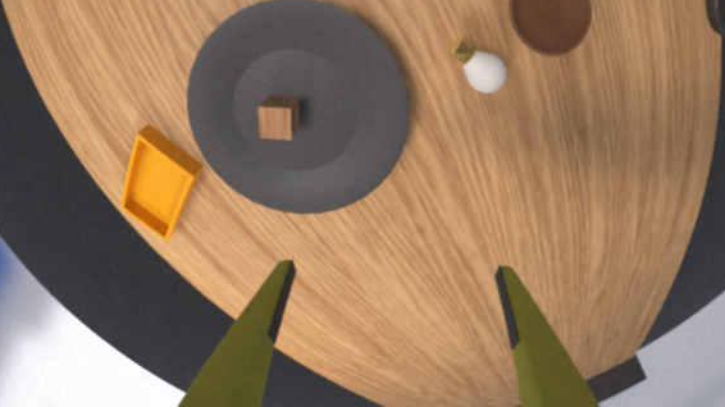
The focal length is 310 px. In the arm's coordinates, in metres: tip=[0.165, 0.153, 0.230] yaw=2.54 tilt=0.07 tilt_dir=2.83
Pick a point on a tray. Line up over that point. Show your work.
Tray: at (158, 182)
Spot straight below the gripper: (386, 92)
Error right in the image: about -0.289 m
Error up in the image: about -0.100 m
Image right, in the arm's axes = (cos(yaw), sin(yaw)) = (cos(2.54), sin(2.54)) = (-0.824, 0.566)
Image up, in the arm's axes = (-sin(yaw), cos(yaw)) = (-0.566, -0.824)
Move = error right * image right + error up * image up = -0.289 * (-0.824, 0.566) + (-0.100) * (-0.566, -0.824) = (0.295, -0.081) m
Target = tip + move = (0.165, 0.153) + (0.295, -0.081) = (0.460, 0.072) m
Distance to move = sqrt(0.295^2 + (-0.081)^2) = 0.306 m
Lined up to begin with (within 0.02 m)? 0.306 >= 0.02, so no
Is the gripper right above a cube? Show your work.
Cube: at (278, 118)
Spot straight below the gripper: (386, 92)
Error right in the image: about -0.092 m
Error up in the image: about -0.014 m
Image right, in the arm's axes = (cos(yaw), sin(yaw)) = (cos(2.54), sin(2.54)) = (-0.824, 0.566)
Image up, in the arm's axes = (-sin(yaw), cos(yaw)) = (-0.566, -0.824)
Move = error right * image right + error up * image up = -0.092 * (-0.824, 0.566) + (-0.014) * (-0.566, -0.824) = (0.084, -0.041) m
Target = tip + move = (0.165, 0.153) + (0.084, -0.041) = (0.249, 0.112) m
Distance to move = sqrt(0.084^2 + (-0.041)^2) = 0.093 m
Lined up (within 0.02 m)? 0.093 >= 0.02, so no
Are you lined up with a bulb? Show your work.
Bulb: at (479, 67)
Spot straight below the gripper: (386, 92)
Error right in the image: about 0.075 m
Error up in the image: about 0.030 m
Image right, in the arm's axes = (cos(yaw), sin(yaw)) = (cos(2.54), sin(2.54)) = (-0.824, 0.566)
Image up, in the arm's axes = (-sin(yaw), cos(yaw)) = (-0.566, -0.824)
Move = error right * image right + error up * image up = 0.075 * (-0.824, 0.566) + 0.030 * (-0.566, -0.824) = (-0.079, 0.018) m
Target = tip + move = (0.165, 0.153) + (-0.079, 0.018) = (0.086, 0.171) m
Distance to move = sqrt((-0.079)^2 + 0.018^2) = 0.081 m
Lined up (within 0.02 m)? 0.081 >= 0.02, so no
